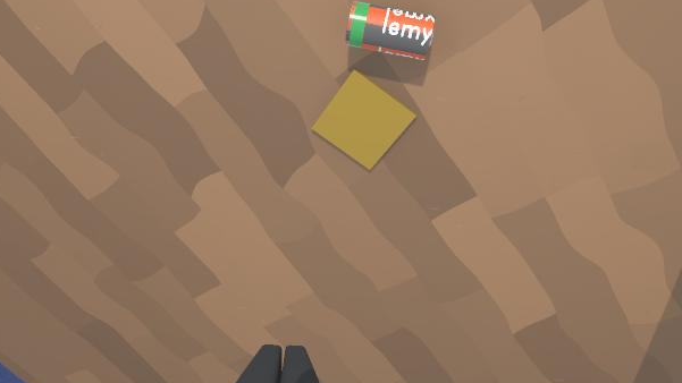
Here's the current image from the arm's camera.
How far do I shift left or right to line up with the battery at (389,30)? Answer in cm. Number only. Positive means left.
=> -4.9
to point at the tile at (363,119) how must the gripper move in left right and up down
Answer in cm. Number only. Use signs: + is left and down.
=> -3.9, -4.2
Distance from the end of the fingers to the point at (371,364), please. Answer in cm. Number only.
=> 33.4
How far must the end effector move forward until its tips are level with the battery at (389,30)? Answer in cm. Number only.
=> 17.3
